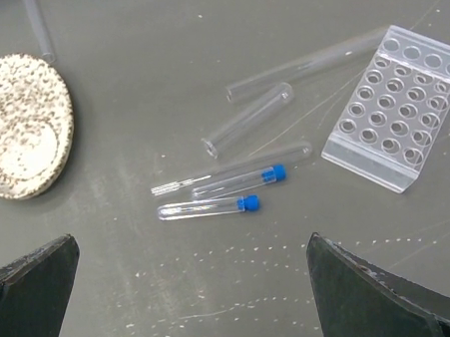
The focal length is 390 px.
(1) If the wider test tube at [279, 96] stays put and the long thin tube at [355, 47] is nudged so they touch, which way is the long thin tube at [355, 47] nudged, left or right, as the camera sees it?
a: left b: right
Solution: a: left
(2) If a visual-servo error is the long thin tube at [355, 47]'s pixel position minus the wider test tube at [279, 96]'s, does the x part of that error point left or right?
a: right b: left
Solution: a: right
